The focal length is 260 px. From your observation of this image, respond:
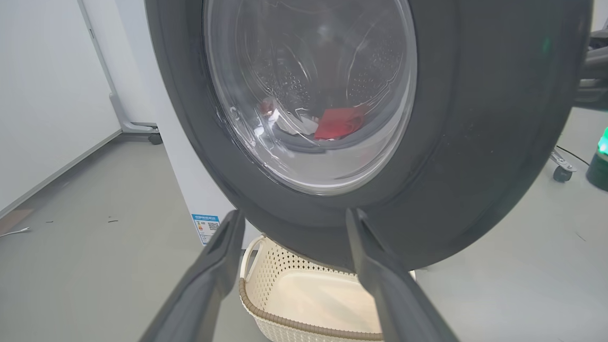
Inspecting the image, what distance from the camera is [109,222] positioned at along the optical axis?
61.8cm

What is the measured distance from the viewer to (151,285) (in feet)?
1.66

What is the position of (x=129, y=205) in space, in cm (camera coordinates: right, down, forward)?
(-47.7, 9.4, 67.7)

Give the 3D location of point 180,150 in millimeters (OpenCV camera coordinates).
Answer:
(-228, -38, 471)

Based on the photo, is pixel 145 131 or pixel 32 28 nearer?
pixel 32 28

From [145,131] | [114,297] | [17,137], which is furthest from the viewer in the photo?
[145,131]

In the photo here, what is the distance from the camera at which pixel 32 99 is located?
69.3cm

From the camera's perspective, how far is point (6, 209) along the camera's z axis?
590 millimetres

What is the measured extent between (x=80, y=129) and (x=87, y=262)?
55.4cm

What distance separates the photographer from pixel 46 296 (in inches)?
17.49

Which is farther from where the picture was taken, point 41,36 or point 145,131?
point 145,131

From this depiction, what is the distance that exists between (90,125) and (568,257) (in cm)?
150.6

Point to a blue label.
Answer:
(205, 225)

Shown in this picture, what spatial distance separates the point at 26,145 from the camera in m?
0.69

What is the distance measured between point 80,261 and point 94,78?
2.230ft

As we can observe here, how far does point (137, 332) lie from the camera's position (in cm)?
42.7

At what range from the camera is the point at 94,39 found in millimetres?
848

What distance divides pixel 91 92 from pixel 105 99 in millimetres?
62

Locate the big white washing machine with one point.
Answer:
[185,186]
